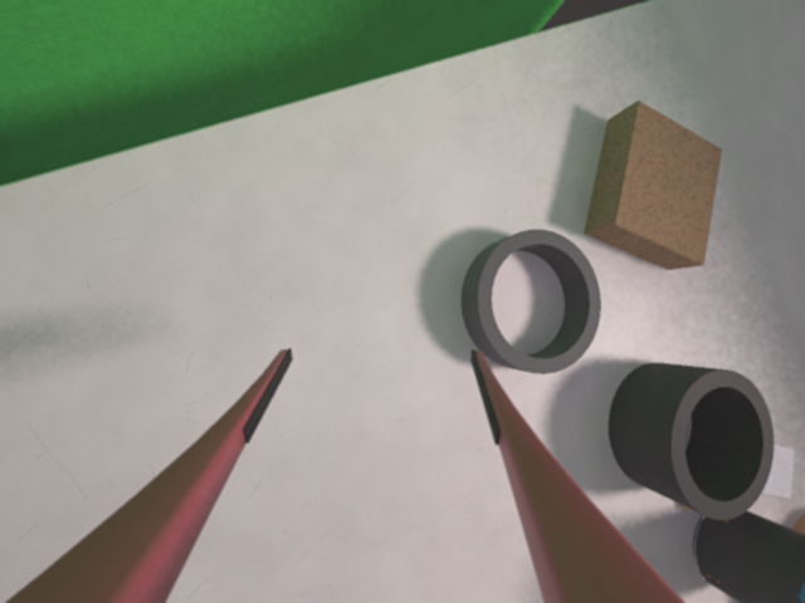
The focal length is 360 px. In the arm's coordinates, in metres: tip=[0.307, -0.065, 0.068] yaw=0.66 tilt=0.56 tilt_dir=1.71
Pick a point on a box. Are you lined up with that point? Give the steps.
Box: pixel (654, 189)
Where the gripper would land: (348, 342)
Error right in the image ≈ 0.219 m
Error up in the image ≈ 0.111 m
Image right, in the arm's axes = (cos(yaw), sin(yaw)) = (cos(0.66), sin(0.66)) = (0.790, 0.613)
Image up, in the arm's axes = (-sin(yaw), cos(yaw)) = (-0.613, 0.790)
Move = error right × image right + error up × image up = 0.219 × (0.790, 0.613) + 0.111 × (-0.613, 0.790) = (0.105, 0.222) m
New position = tip + move = (0.307, -0.065) + (0.105, 0.222) = (0.412, 0.157) m
Length of the move = √(0.105² + 0.222²) = 0.246 m
Lined up (within 0.02 m)? 0.246 ≥ 0.02, so no
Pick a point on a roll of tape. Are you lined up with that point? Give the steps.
Roll of tape: pixel (574, 297)
Where the gripper would land: (348, 342)
Error right in the image ≈ 0.161 m
Error up in the image ≈ 0.032 m
Image right, in the arm's axes = (cos(yaw), sin(yaw)) = (cos(0.66), sin(0.66)) = (0.790, 0.613)
Image up, in the arm's axes = (-sin(yaw), cos(yaw)) = (-0.613, 0.790)
Move = error right × image right + error up × image up = 0.161 × (0.790, 0.613) + 0.032 × (-0.613, 0.790) = (0.108, 0.124) m
New position = tip + move = (0.307, -0.065) + (0.108, 0.124) = (0.415, 0.059) m
Length of the move = √(0.108² + 0.124²) = 0.164 m
Lined up (within 0.02 m)? 0.164 ≥ 0.02, so no
